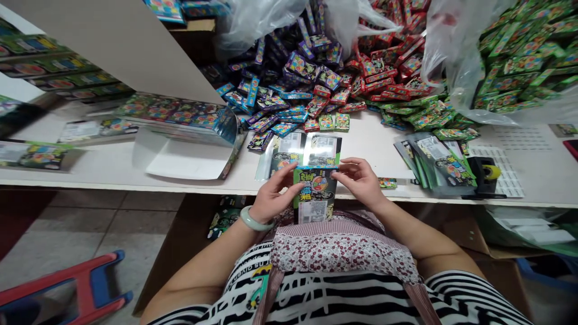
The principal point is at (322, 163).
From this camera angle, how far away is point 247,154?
40.3cm

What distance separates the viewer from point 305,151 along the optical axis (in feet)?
1.354

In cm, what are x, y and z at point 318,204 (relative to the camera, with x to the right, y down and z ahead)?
(-0.9, 11.4, 30.5)

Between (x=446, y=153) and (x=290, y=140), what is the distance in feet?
1.453

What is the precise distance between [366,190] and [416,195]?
226mm

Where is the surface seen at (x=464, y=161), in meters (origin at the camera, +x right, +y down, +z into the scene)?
(0.395, -0.009, 0.406)

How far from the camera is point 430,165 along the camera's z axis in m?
0.397

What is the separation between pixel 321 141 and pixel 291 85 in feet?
0.806

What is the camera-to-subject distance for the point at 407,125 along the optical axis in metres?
0.469

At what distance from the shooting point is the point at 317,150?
1.367ft

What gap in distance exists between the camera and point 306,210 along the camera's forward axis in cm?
30.7

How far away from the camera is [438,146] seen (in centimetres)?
41.2

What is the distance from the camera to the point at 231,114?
1.132ft

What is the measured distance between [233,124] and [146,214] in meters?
1.223

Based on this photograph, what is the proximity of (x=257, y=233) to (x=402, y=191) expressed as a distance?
368mm

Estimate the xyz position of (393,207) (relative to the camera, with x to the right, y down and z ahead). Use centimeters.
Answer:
(13.0, 10.6, 26.7)

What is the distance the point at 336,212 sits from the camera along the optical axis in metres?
0.368
